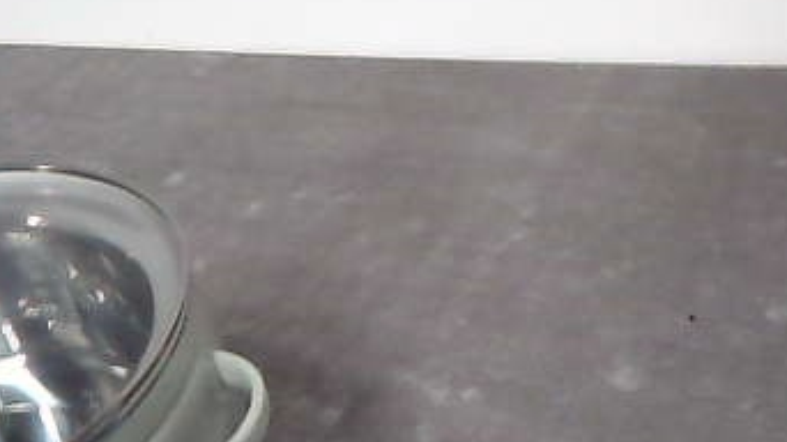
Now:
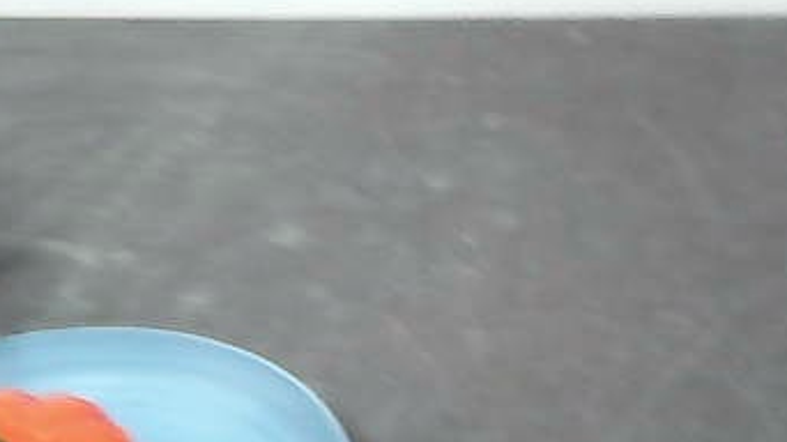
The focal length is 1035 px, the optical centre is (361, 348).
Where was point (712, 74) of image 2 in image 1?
out of view
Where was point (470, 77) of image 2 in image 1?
out of view
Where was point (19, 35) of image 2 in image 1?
[329, 82]
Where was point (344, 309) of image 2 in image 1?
out of view
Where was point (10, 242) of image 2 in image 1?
[363, 366]
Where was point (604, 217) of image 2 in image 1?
out of view
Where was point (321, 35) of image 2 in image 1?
[630, 89]
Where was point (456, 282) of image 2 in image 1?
out of view
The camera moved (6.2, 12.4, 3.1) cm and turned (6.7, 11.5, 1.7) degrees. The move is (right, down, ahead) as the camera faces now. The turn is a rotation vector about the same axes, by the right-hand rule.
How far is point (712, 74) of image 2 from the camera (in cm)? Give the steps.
Match in image 1: out of view, so can't triangulate
Estimated depth ≈ 61.1 cm
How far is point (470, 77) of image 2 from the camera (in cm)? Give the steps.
Match in image 1: out of view, so can't triangulate
Estimated depth ≈ 64.0 cm
